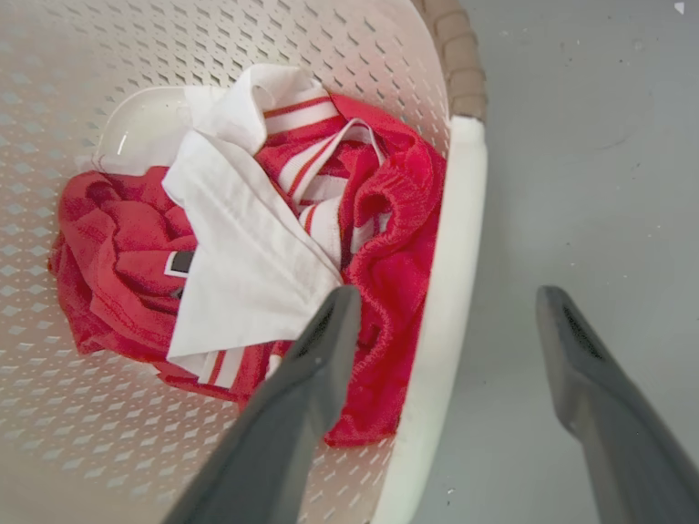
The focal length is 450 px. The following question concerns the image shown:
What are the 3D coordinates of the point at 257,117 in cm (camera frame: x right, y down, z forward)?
(-5.1, -8.2, 27.0)

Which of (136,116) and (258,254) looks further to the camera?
(136,116)

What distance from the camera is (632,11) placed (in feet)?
0.86

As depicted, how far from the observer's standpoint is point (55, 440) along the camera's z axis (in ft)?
0.86

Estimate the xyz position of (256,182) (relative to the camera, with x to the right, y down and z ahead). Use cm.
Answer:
(-5.0, -4.4, 26.1)

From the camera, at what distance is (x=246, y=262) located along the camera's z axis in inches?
9.91

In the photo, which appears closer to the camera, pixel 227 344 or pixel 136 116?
pixel 227 344

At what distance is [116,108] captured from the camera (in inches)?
13.82

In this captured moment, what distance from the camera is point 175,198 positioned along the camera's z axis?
0.862ft

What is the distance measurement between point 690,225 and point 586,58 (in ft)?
0.42

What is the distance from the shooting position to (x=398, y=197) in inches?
9.06

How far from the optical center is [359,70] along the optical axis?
24.0 centimetres

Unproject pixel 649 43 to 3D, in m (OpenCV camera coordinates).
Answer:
(0.191, -0.142, 0.259)

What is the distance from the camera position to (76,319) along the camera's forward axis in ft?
1.13

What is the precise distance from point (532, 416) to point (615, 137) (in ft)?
0.60

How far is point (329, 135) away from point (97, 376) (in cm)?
22.0

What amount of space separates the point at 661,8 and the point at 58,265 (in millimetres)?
440

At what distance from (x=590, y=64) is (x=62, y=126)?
0.35 metres

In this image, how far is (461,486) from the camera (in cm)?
27.2

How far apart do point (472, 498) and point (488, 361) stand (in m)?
0.09
